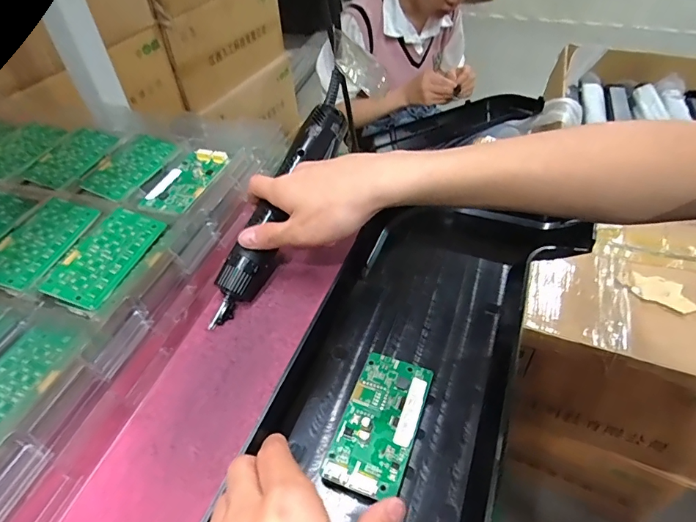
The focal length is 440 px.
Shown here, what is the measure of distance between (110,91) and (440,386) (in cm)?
55.0

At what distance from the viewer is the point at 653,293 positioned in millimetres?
700

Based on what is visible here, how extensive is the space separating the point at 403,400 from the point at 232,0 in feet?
4.79

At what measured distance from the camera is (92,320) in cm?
31.7

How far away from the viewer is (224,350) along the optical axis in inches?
13.77

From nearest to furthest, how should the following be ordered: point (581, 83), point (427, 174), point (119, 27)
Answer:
point (427, 174), point (119, 27), point (581, 83)

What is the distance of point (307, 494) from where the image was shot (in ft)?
0.63

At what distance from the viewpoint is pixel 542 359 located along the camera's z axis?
68.6cm

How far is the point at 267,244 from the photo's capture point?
1.170 ft

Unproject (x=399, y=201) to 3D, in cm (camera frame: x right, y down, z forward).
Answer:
(3.6, -4.2, 30.9)

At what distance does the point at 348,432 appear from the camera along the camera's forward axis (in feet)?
0.94

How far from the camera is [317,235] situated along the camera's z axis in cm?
33.1

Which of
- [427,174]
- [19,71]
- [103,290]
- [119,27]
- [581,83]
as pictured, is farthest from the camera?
[581,83]

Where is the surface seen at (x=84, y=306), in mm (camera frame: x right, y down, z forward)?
(-190, 33, 320)

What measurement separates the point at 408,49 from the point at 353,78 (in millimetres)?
820

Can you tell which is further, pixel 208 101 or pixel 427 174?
pixel 208 101

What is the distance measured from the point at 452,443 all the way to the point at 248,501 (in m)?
0.14

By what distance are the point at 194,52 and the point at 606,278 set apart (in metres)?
1.23

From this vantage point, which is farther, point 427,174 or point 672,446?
point 672,446

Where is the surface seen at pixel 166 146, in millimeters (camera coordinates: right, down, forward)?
(-190, -119, 464)

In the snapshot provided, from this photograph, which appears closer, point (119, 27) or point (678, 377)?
point (678, 377)

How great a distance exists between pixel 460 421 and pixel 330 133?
0.26m

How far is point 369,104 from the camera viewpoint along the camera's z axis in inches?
45.03
